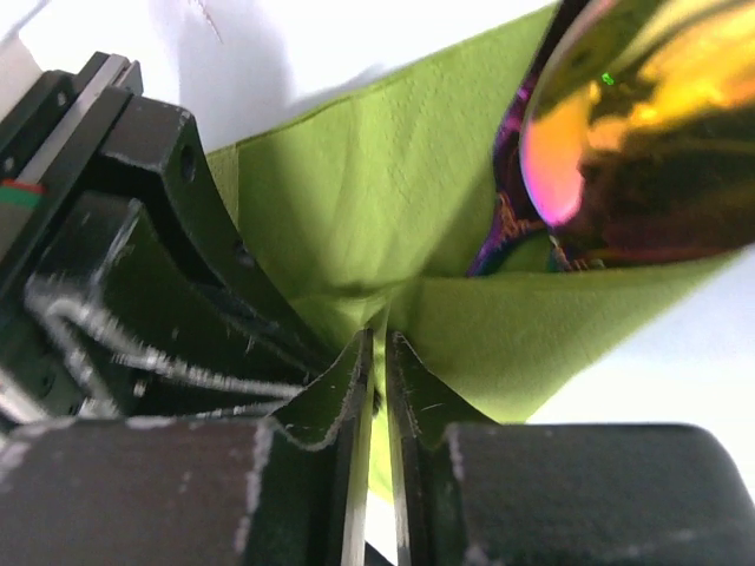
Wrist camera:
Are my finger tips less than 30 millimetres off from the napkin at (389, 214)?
No
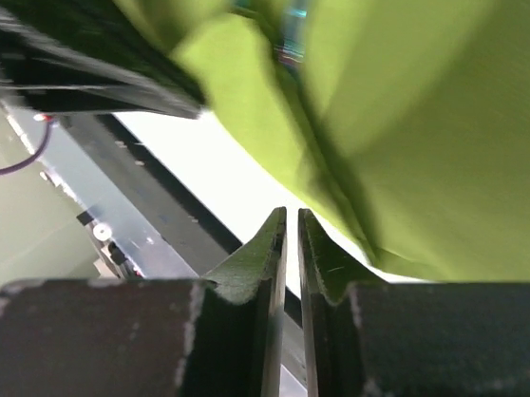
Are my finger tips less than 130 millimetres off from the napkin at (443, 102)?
Yes
